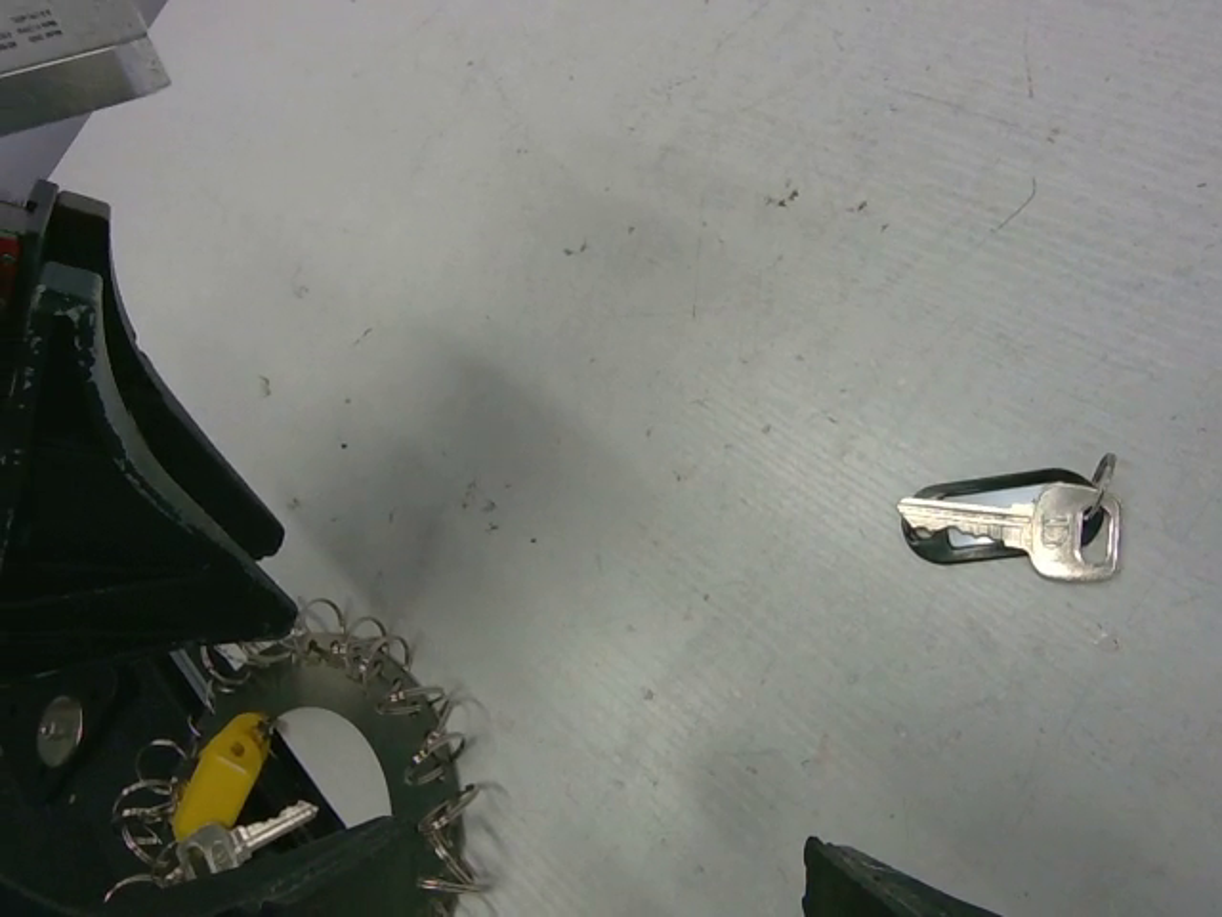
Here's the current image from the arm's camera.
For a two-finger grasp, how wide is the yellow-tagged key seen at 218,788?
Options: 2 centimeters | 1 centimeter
2 centimeters
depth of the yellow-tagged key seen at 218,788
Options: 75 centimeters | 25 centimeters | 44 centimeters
25 centimeters
